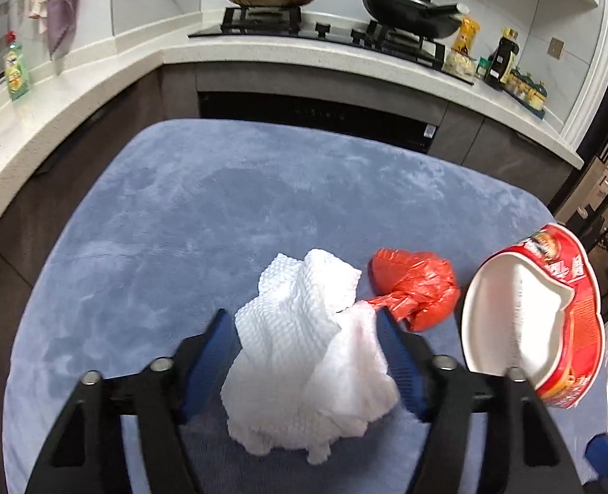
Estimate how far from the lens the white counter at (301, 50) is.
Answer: 16.8 in.
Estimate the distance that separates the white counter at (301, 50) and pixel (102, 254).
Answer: 19.6 in.
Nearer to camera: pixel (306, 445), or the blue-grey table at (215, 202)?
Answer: Pixel (306, 445).
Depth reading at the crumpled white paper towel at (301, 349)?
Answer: 4.9 in.
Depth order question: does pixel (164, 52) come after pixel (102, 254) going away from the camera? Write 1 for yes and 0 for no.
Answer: 1
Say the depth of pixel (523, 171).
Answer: 23.5 in.
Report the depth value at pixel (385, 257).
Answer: 7.2 in.
